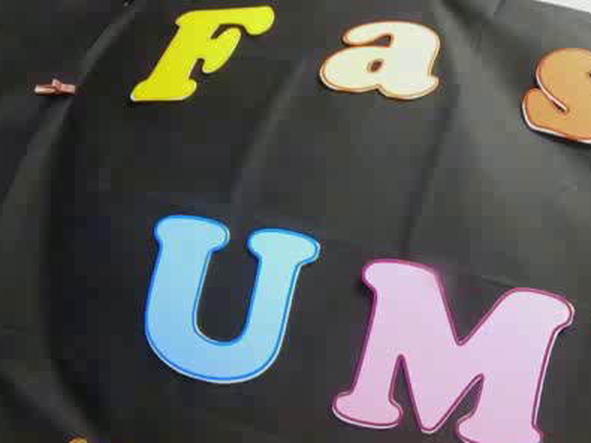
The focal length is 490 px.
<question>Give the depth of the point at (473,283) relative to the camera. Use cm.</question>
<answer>In camera coordinates, the point at (473,283) has a depth of 75.3 centimeters.</answer>
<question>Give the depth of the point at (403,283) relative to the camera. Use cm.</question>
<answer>In camera coordinates, the point at (403,283) has a depth of 78.7 centimeters.</answer>
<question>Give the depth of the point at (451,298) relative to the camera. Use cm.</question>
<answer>In camera coordinates, the point at (451,298) has a depth of 75.6 centimeters.</answer>
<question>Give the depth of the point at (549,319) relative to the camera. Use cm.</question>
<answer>In camera coordinates, the point at (549,319) has a depth of 69.5 centimeters.</answer>
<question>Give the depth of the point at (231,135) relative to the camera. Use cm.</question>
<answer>In camera coordinates, the point at (231,135) has a depth of 99.5 centimeters.</answer>
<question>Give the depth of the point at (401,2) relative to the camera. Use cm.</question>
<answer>In camera coordinates, the point at (401,2) has a depth of 101.6 centimeters.</answer>
